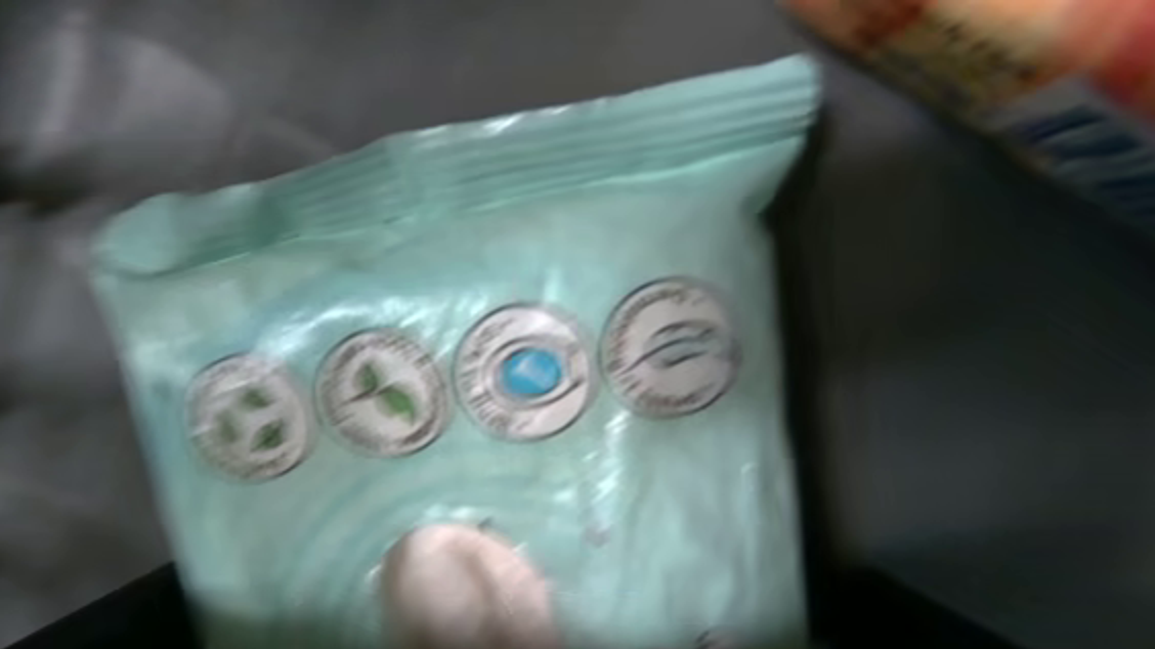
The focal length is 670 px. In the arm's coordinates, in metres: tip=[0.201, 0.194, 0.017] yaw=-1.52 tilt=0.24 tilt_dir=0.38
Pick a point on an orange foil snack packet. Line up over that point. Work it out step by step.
Orange foil snack packet: pixel (1041, 68)
Where the gripper would land: (509, 605)
Error right in the image ≈ 0.050 m
Error up in the image ≈ 0.069 m
Image right, in the arm's axes = (cos(yaw), sin(yaw)) = (cos(-1.52), sin(-1.52)) = (0.051, -0.999)
Image up, in the arm's axes = (-sin(yaw), cos(yaw)) = (0.999, 0.051)
Move = error right · image right + error up · image up = 0.050 · (0.051, -0.999) + 0.069 · (0.999, 0.051) = (0.071, -0.046) m
Goal = tip + move = (0.201, 0.194) + (0.071, -0.046) = (0.272, 0.148) m
Length of the move = √(0.071² + (-0.046)²) = 0.085 m
Lined up to begin with (within 0.02 m)? 0.085 ≥ 0.02, so no
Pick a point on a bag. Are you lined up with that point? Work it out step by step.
Bag: pixel (445, 326)
Where the gripper would land: (509, 605)
Error right in the image ≈ -0.006 m
Error up in the image ≈ 0.042 m
Image right, in the arm's axes = (cos(yaw), sin(yaw)) = (cos(-1.52), sin(-1.52)) = (0.051, -0.999)
Image up, in the arm's axes = (-sin(yaw), cos(yaw)) = (0.999, 0.051)
Move = error right · image right + error up · image up = -0.006 · (0.051, -0.999) + 0.042 · (0.999, 0.051) = (0.042, 0.008) m
Goal = tip + move = (0.201, 0.194) + (0.042, 0.008) = (0.243, 0.202) m
Length of the move = √(0.042² + 0.008²) = 0.043 m
Lined up (within 0.02 m)? 0.043 ≥ 0.02, so no
